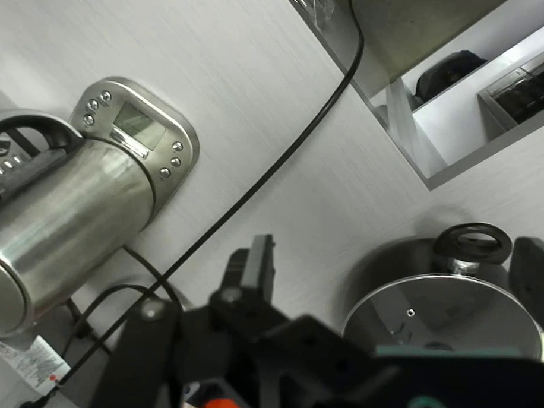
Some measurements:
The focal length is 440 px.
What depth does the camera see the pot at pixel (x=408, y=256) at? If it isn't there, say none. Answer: 0.555 metres
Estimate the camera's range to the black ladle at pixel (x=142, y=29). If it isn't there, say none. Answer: none
